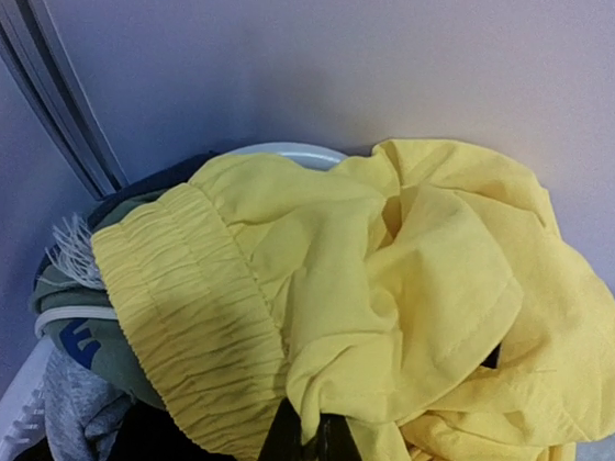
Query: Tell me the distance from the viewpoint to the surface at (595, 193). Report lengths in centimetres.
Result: 19.8
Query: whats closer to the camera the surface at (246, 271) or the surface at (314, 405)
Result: surface at (314, 405)
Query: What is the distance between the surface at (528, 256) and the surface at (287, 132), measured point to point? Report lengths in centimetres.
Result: 16.3
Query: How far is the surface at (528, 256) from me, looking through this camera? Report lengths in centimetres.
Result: 13.1
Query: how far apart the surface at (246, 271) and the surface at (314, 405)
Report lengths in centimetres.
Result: 4.8
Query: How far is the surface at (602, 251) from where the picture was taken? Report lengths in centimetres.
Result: 25.1
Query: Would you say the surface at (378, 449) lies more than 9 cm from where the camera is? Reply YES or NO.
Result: NO.
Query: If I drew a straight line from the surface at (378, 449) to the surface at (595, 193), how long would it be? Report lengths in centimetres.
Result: 23.1
